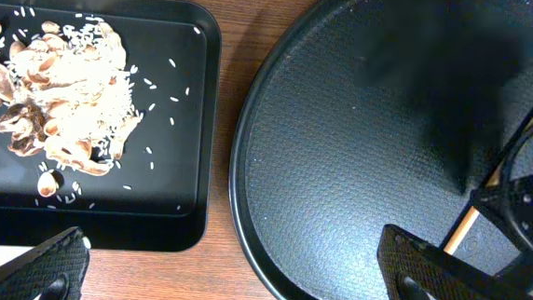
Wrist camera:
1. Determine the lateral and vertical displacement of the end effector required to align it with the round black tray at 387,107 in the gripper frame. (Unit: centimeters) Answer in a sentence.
Move 13.5 centimetres to the right and 2.3 centimetres down.
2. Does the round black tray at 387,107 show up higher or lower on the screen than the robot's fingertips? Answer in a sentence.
In the frame, the round black tray at 387,107 appears higher than the robot's fingertips.
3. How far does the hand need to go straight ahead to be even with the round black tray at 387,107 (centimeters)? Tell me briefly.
18.1 centimetres or so.
